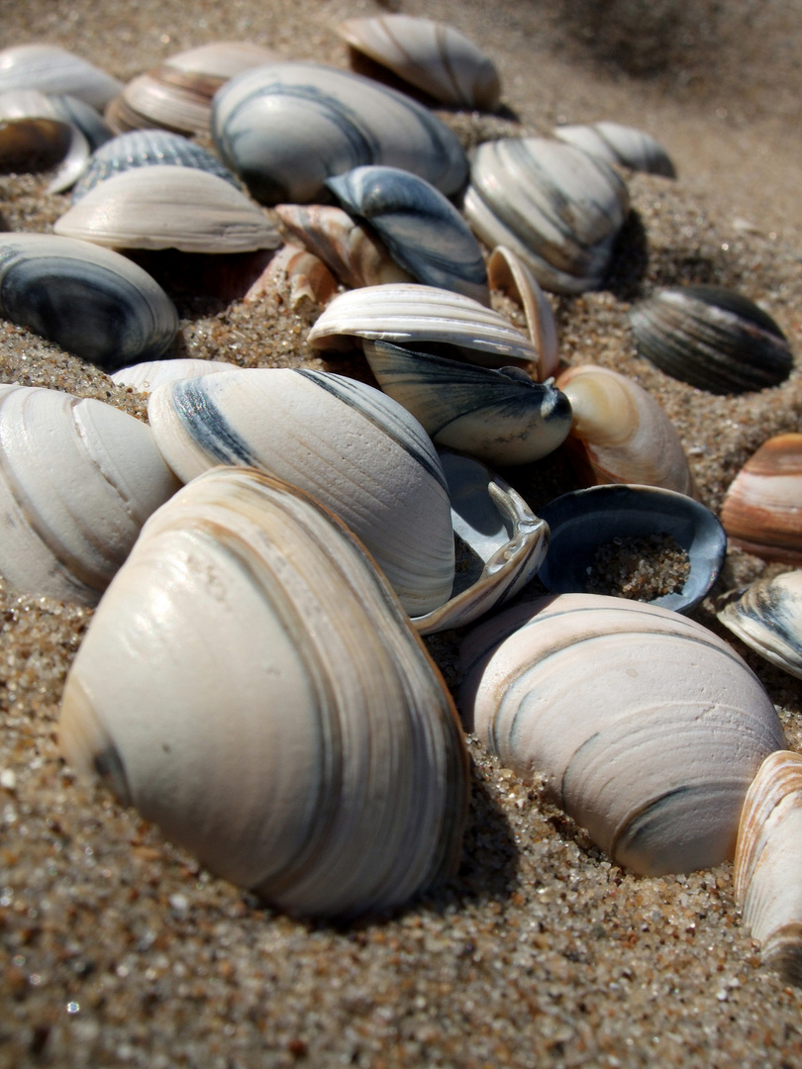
Question: width check, the large white shell @ [271, 703] vs 17 mm: is it wider
(Y/N)
Answer: Y

Question: How wide is the small shell @ [623, 723], so I know how far to open the claw (mm)?
Answer: 30 mm

Question: what is distance between the small shell @ [623, 723] and the large white shell @ [271, 703]
Answer in mm.
Answer: 35 mm

